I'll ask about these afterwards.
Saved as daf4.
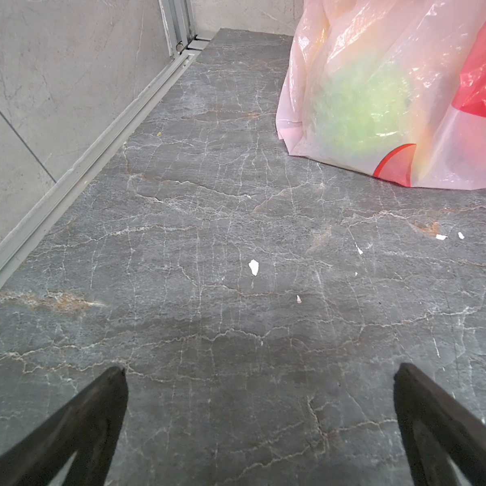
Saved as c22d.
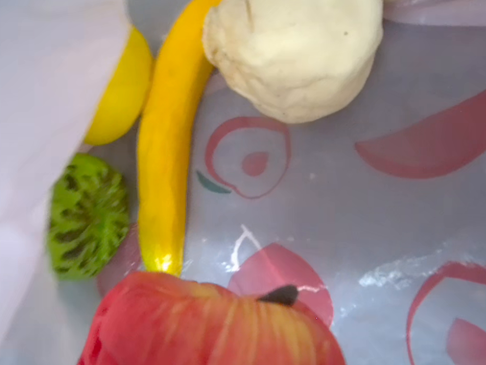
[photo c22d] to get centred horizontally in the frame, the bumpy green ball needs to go right.
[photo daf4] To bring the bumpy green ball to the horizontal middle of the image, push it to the left.
